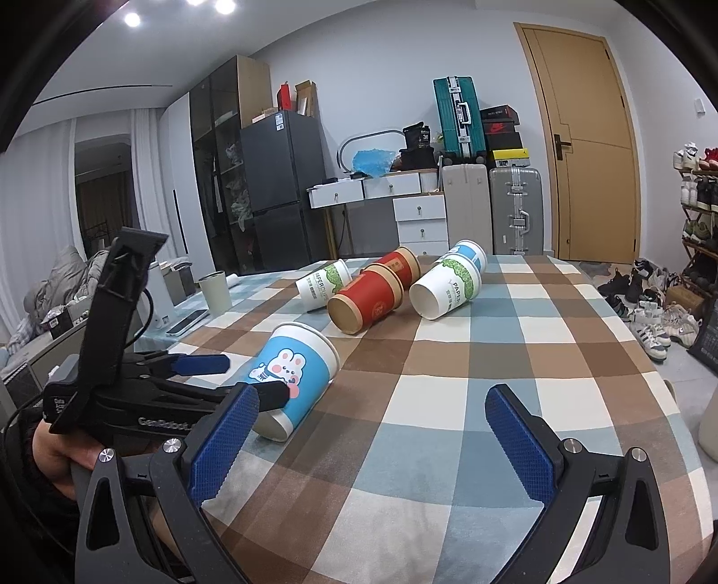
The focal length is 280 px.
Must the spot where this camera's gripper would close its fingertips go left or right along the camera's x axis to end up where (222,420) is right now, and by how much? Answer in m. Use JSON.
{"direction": "left", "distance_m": 0.051}

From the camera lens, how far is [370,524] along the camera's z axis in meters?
0.125

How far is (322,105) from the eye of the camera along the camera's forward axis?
221.4 centimetres

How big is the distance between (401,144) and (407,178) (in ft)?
2.195

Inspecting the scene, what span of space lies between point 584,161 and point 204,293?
9.753 feet

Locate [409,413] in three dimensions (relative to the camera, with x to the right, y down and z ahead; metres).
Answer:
(0.032, 0.084, 0.212)

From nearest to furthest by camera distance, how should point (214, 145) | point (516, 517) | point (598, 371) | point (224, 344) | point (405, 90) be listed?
point (516, 517)
point (598, 371)
point (224, 344)
point (405, 90)
point (214, 145)

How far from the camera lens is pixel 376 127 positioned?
6.996 feet

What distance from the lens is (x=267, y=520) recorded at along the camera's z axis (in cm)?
12.8

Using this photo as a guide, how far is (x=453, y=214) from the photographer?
1.584m

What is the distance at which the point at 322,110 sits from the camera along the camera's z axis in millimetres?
2233

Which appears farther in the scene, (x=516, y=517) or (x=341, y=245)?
(x=341, y=245)

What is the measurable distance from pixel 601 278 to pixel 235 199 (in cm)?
365.9

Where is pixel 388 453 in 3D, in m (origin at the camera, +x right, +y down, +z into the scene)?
(0.013, 0.102, 0.177)

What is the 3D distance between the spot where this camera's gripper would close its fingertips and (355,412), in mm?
106

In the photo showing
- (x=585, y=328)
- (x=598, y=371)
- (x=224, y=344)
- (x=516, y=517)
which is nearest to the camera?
(x=516, y=517)

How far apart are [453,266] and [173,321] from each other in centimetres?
95.0

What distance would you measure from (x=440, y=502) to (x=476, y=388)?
0.377 feet

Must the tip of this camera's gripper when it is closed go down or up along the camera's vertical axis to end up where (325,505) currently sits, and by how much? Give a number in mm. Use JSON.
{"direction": "down", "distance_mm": 87}

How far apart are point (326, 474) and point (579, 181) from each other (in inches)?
112.92

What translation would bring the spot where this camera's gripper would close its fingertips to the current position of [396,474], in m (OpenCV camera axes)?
(0.016, 0.073, 0.030)

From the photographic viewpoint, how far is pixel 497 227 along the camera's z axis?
1.511 meters

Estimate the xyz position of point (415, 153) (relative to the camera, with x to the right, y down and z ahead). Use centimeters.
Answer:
(29.8, -103.1, 159.9)

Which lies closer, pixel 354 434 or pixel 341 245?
pixel 354 434

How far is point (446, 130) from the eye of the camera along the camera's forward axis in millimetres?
1477

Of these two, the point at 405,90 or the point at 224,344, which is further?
the point at 405,90

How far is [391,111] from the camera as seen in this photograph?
6.623 feet
